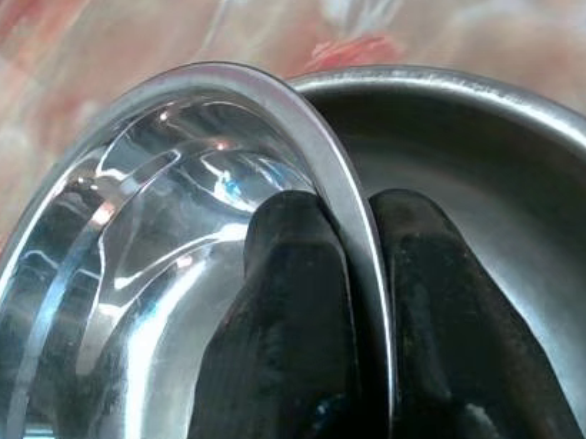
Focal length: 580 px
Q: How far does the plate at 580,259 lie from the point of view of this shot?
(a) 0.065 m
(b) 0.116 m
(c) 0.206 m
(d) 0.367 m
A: b
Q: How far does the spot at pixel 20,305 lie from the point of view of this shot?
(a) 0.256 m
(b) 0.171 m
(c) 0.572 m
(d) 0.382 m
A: b
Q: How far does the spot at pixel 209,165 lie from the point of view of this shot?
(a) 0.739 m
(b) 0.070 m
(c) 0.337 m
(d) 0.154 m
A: d
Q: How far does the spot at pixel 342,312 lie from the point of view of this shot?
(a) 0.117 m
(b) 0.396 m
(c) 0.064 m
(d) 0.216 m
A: c
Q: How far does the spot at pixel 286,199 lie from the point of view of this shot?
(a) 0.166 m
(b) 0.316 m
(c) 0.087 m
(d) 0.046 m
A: c
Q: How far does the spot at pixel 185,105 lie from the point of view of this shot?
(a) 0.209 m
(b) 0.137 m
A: b
